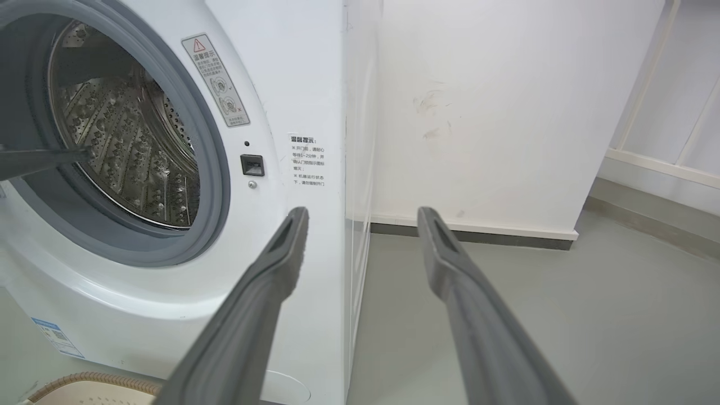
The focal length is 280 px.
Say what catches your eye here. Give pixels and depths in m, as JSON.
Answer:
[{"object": "white wall", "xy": [495, 112], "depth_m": 0.789}]

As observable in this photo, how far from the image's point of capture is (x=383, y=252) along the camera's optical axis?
3.073ft

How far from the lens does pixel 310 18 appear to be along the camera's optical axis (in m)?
0.204

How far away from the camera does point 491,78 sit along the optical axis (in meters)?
0.751

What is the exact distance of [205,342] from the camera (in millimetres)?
61

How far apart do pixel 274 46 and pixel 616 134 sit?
1524 millimetres

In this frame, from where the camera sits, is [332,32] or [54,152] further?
[54,152]

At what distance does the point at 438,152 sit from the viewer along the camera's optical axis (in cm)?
87.1

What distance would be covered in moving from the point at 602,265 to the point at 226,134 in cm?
115.4

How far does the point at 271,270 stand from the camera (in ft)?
0.264

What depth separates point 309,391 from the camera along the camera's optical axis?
461mm

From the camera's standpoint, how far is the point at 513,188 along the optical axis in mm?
879

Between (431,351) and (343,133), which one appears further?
(431,351)

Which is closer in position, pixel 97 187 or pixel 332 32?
pixel 332 32

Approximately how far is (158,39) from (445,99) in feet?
2.352

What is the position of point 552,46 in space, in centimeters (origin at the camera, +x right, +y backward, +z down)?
(49.6, -69.0, -39.4)

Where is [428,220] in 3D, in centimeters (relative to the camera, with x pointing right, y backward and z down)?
(2.6, -10.3, 0.8)

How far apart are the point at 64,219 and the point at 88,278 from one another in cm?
10.8
